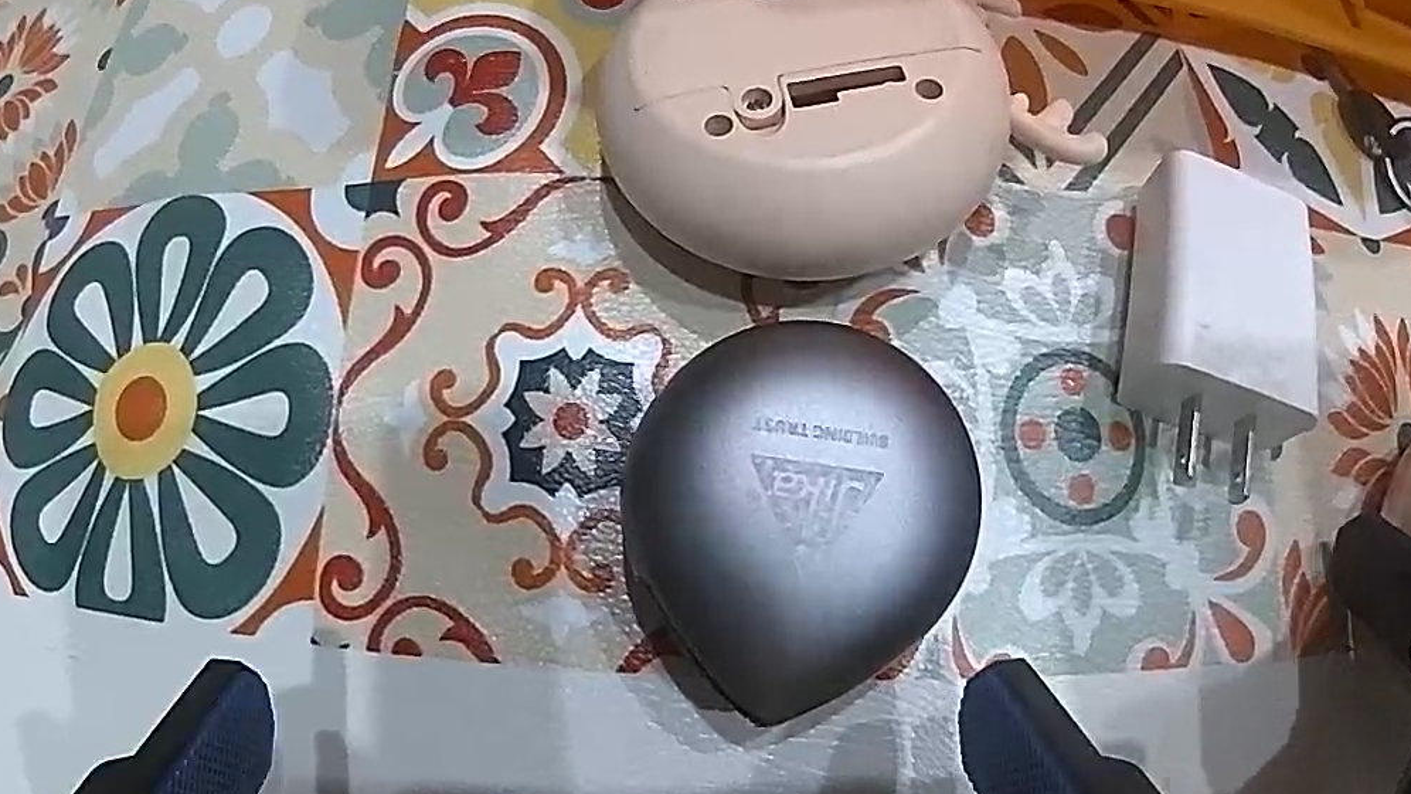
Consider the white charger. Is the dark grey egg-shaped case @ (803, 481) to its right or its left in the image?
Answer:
left
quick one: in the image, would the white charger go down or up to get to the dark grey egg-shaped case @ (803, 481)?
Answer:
down
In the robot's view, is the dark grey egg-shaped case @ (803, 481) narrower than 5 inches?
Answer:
yep
